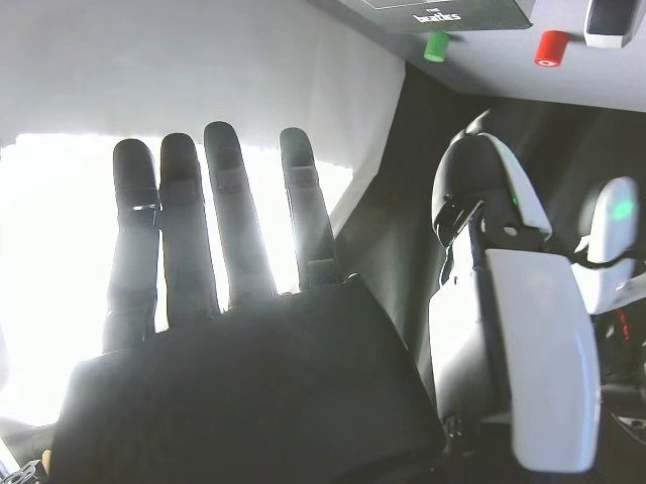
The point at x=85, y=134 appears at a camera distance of 34.9 centimetres.
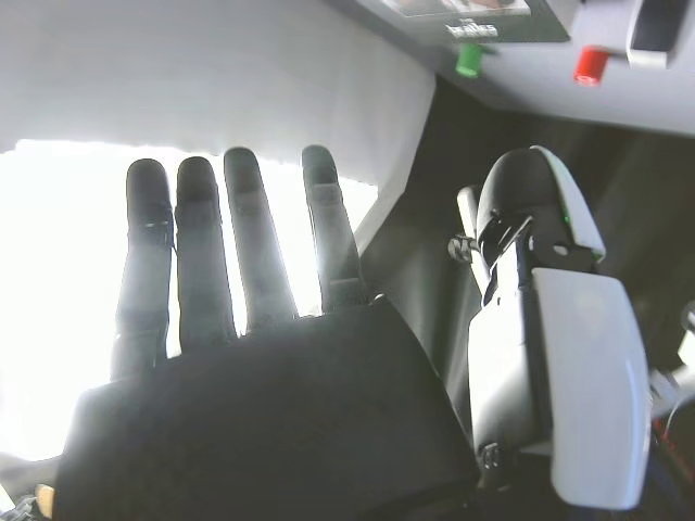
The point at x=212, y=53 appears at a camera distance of 37.1 centimetres.
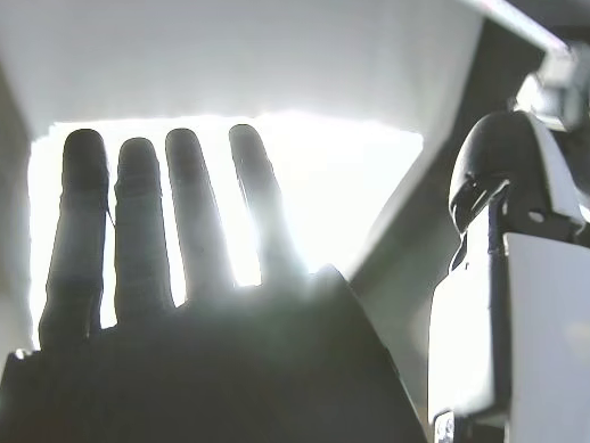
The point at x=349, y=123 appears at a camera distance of 48.2 centimetres.
